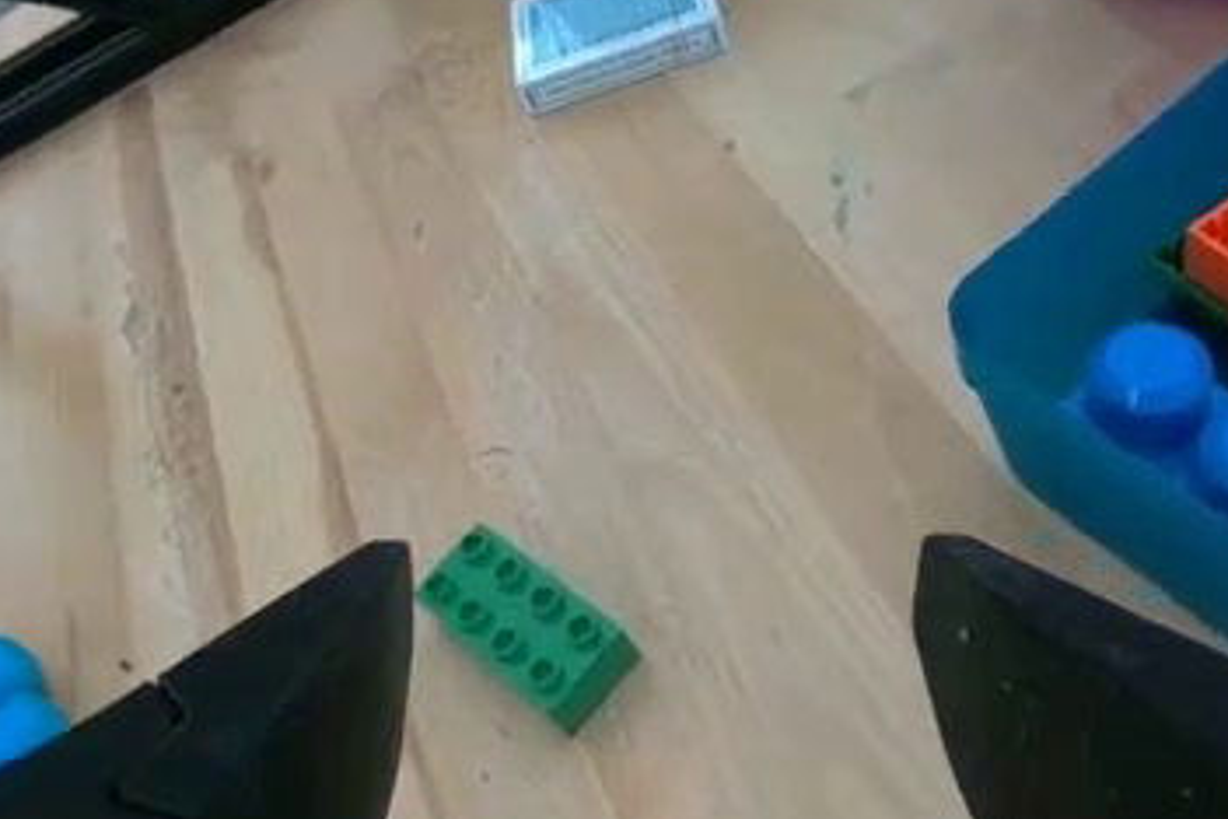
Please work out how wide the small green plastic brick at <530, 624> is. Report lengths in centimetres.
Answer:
3.2
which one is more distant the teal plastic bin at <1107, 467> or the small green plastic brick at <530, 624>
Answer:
small green plastic brick
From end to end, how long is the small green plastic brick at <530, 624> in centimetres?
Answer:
6.6
